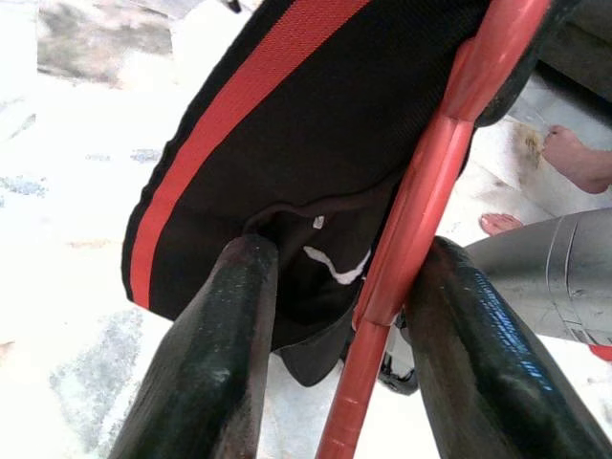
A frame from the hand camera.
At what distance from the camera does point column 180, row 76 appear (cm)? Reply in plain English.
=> The z-distance from the camera to point column 180, row 76 is 101.2 cm.
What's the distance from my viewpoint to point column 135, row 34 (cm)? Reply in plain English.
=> The camera sees point column 135, row 34 at a depth of 104.1 cm.
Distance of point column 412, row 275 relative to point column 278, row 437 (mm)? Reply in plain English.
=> As the crow flies, point column 278, row 437 to point column 412, row 275 is 713 mm.
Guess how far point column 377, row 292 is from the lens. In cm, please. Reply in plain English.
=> The z-distance from the camera to point column 377, row 292 is 8.9 cm.
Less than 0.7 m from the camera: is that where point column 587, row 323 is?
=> yes
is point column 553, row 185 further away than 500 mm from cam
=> yes
